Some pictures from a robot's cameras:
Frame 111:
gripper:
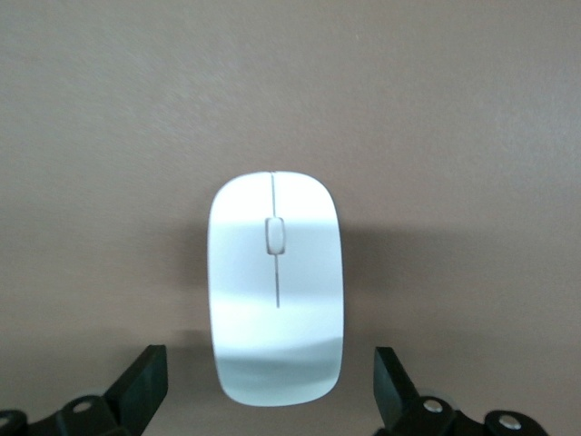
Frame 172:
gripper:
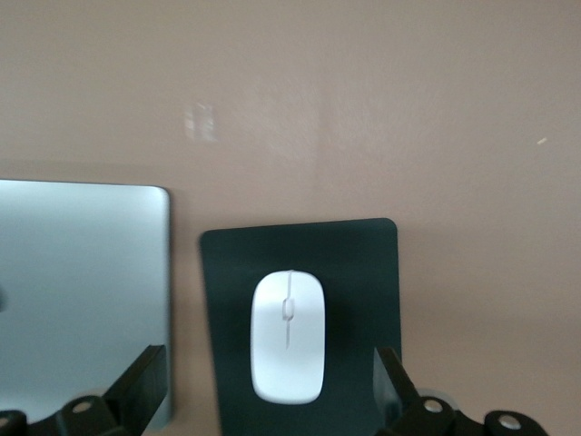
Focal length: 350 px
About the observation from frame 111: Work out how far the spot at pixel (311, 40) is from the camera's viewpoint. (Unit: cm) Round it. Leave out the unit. 16
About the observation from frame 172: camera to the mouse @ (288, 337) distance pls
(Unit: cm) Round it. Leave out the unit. 28
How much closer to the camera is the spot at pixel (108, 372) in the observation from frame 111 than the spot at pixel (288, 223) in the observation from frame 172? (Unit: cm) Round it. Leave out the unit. 11
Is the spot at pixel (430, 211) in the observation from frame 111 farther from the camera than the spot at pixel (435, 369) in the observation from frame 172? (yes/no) No
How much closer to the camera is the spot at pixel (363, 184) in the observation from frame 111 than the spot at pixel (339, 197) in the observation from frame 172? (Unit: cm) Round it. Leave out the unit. 11
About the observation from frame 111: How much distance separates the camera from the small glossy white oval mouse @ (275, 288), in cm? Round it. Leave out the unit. 15
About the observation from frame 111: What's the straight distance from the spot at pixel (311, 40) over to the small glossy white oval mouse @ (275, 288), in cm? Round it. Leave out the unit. 11
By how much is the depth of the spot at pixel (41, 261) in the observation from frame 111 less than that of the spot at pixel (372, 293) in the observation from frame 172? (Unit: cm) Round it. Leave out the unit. 13
